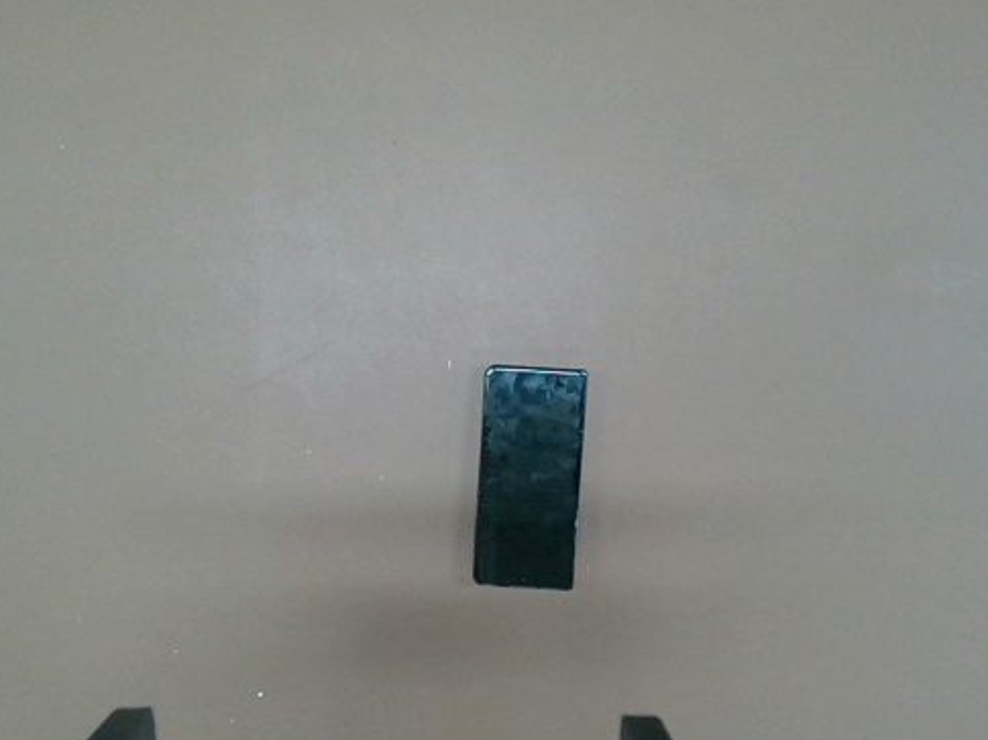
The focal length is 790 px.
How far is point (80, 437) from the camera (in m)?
0.561
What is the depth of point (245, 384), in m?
0.559
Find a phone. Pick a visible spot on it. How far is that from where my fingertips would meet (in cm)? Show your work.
Where the fingertips would meet: at (395, 732), depth ~ 16.4 cm
Phone: at (534, 406), depth ~ 55.8 cm
Ahead = object depth - fingertip depth = 55.8 - 16.4 = 39.4 cm
Right of the fingertips ~ 7.2 cm
Down from the fingertips ~ -8.7 cm
Distance = sqrt(ahead**2 + right**2 + down**2) = sqrt(39.4**2 + 7.2**2 + (-8.7)**2) = 41.0 cm
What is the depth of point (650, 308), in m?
0.557
